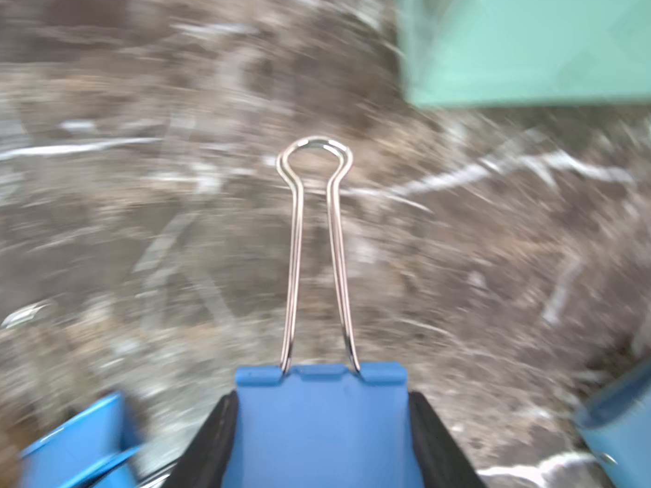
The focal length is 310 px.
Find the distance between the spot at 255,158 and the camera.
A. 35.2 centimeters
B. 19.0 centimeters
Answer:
B. 19.0 centimeters
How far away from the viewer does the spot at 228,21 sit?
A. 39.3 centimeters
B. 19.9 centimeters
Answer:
B. 19.9 centimeters
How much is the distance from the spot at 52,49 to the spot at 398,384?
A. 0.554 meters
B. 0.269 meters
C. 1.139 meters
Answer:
B. 0.269 meters
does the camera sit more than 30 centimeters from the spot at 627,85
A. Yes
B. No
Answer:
B. No
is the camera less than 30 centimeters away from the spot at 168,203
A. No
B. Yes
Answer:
B. Yes
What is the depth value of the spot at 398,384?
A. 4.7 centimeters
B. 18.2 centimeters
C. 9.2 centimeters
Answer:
C. 9.2 centimeters
